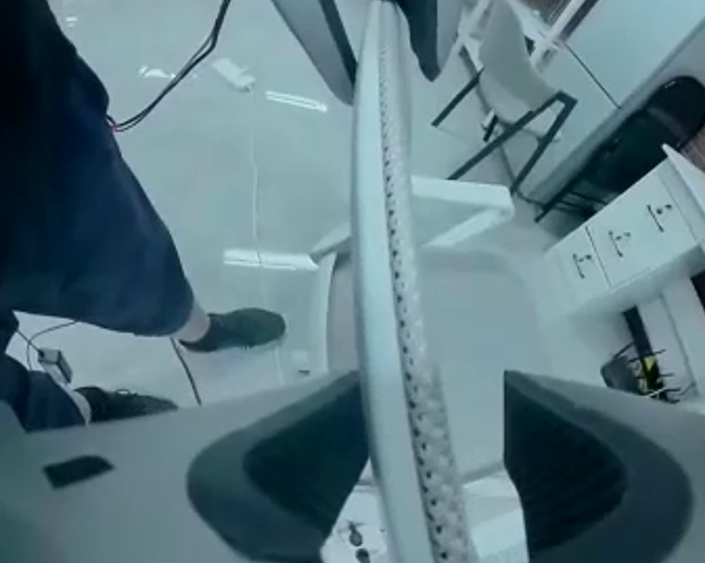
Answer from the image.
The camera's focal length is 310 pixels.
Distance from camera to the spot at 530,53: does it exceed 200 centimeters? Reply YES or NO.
NO.

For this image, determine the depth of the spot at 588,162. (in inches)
Roughly 41.1 inches from the viewpoint.

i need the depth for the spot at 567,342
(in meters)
1.130 meters from the camera.

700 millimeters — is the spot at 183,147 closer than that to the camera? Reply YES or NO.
NO.

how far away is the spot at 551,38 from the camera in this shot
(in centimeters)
Roughly 101.0 centimeters from the viewpoint.

